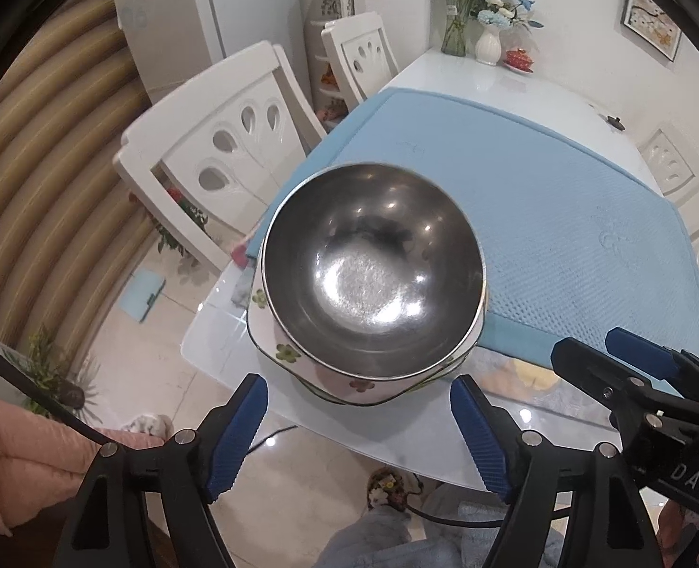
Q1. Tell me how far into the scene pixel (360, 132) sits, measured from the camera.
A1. 15.4 inches.

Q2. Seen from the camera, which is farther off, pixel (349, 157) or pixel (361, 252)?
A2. Pixel (349, 157).

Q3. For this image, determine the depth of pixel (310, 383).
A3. 7.0 inches.

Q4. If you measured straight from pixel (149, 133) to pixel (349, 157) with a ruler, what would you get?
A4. 9.9 inches.

